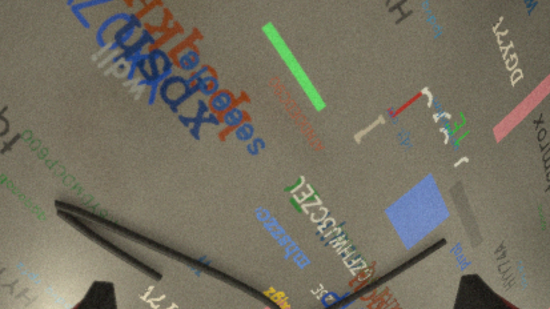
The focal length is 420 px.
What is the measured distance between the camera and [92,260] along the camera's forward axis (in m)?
0.15

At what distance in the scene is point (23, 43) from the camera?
0.12 metres

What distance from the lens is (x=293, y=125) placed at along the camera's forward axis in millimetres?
152

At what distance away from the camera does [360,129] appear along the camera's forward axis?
0.525 ft

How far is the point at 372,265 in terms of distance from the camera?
0.614 feet

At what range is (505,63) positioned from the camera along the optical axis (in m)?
0.17

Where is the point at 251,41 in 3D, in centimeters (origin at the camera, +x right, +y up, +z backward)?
(-0.8, 3.7, -13.7)

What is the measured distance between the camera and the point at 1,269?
139mm

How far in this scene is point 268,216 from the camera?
162 mm

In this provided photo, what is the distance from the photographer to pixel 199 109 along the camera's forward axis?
0.14 meters
